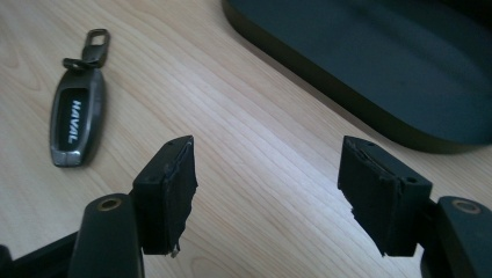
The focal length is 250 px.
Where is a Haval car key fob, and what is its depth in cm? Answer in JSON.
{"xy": [80, 89], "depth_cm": 20.8}
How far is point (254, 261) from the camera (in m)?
0.18
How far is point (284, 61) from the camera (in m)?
0.22
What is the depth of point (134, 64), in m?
0.24
